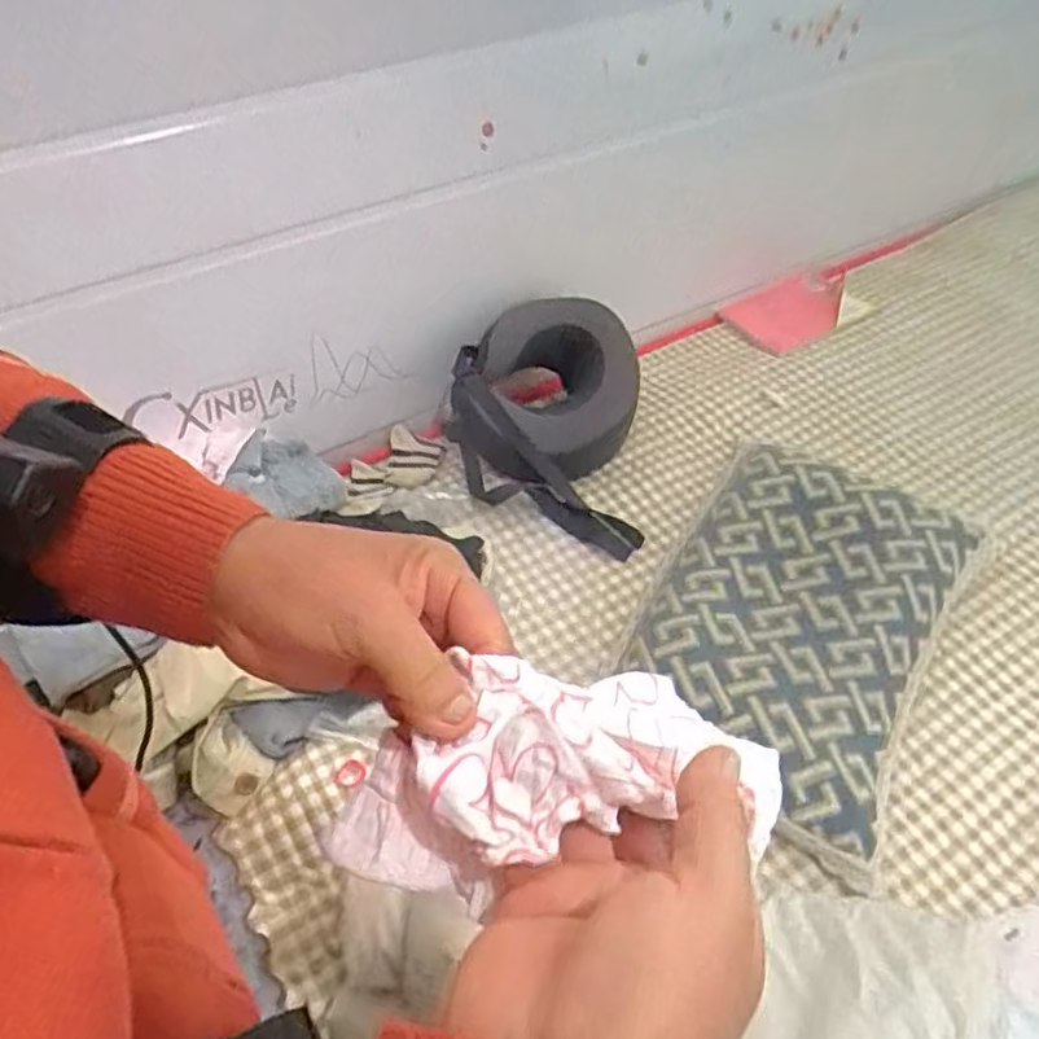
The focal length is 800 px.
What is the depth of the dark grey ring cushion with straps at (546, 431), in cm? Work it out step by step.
Endpoints: (588, 298), (588, 546)
Physical size ≈ 30.7 cm
Apparent size = 546 - 298 = 248 px
Distance = focal length * physical size / apparent size = 800 * 30.7 / 248 = 99.0 cm
